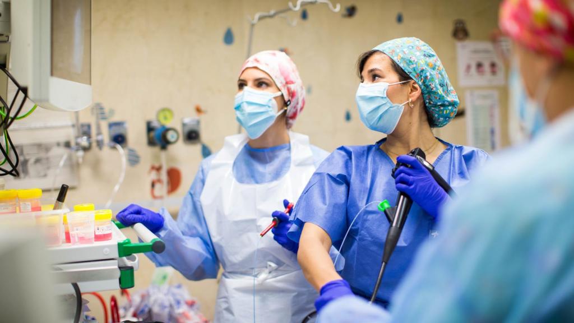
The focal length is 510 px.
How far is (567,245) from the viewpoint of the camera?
0.54 metres

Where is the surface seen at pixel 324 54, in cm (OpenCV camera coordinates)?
(22, -62, 298)

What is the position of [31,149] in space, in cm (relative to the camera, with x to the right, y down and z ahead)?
(-121, -6, 243)

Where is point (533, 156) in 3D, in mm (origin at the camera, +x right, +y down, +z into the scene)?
(269, -6, 558)

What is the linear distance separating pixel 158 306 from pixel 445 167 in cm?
144

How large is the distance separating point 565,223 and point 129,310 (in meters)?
2.08

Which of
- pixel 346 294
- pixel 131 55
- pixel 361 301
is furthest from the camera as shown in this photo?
pixel 131 55

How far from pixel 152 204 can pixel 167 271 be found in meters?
0.36

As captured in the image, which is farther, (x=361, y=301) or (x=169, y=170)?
(x=169, y=170)

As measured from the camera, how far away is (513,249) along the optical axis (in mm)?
551

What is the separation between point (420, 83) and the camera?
1.53 m

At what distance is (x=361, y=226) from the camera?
145cm

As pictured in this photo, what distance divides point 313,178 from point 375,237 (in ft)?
0.88

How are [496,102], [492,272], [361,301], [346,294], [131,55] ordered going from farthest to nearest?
[496,102], [131,55], [346,294], [361,301], [492,272]

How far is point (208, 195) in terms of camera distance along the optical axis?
1.89 metres

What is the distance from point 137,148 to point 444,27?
2.01 m

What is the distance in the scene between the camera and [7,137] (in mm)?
1440

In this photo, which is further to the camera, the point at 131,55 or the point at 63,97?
the point at 131,55

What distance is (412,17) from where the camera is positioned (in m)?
3.16

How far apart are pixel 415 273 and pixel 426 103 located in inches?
39.9

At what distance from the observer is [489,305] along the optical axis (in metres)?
0.56

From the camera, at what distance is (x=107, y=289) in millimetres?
1152

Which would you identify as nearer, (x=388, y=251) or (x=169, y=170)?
(x=388, y=251)
